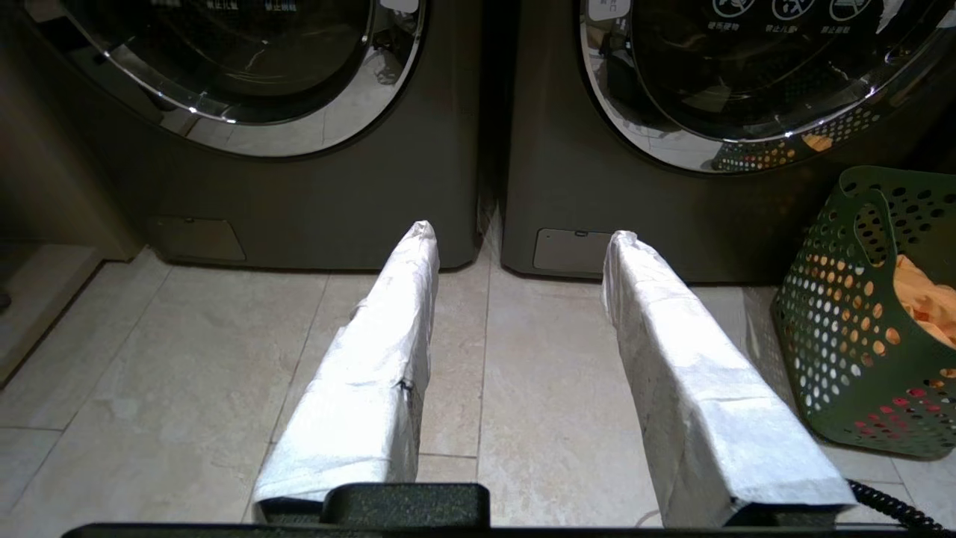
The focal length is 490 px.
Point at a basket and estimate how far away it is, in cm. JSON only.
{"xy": [871, 370], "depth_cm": 64.8}
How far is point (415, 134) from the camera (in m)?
0.769
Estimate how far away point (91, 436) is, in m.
0.777
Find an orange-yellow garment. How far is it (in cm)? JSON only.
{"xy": [927, 300], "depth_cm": 74.1}
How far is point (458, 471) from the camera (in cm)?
75.2
